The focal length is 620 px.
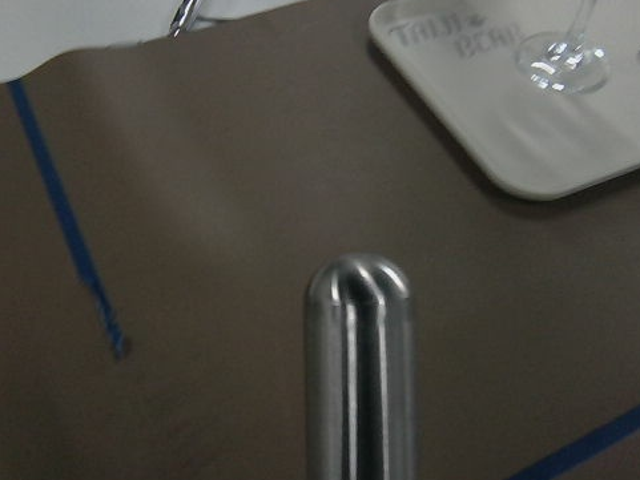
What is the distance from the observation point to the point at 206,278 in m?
0.38

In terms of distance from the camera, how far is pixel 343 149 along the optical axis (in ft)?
1.49

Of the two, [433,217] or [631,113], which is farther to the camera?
[631,113]

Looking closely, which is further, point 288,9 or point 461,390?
point 288,9

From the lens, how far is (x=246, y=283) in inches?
15.03

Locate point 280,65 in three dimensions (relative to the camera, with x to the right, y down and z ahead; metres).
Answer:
(-0.033, -0.143, 0.506)

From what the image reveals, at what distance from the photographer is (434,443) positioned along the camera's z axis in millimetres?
333

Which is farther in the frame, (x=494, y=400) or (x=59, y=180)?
(x=59, y=180)

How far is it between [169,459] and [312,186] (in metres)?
0.20

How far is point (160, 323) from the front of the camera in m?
0.36

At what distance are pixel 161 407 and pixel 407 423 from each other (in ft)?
0.83

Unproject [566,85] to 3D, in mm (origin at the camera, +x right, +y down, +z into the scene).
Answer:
(195, -122, 488)

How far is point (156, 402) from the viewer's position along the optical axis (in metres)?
0.34

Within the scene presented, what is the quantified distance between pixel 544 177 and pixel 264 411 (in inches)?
9.97

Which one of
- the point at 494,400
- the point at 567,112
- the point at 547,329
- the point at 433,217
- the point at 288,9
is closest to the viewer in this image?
the point at 494,400

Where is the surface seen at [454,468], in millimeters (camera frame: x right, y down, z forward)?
(70, 119, 325)

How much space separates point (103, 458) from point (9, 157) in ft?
0.77

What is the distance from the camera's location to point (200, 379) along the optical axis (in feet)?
1.13

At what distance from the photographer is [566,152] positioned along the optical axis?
0.45 metres

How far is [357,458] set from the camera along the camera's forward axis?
0.348 feet

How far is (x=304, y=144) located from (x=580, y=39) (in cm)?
24.7

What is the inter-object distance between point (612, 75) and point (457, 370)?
29.8cm

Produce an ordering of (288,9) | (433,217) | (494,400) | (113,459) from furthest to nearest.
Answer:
(288,9)
(433,217)
(494,400)
(113,459)
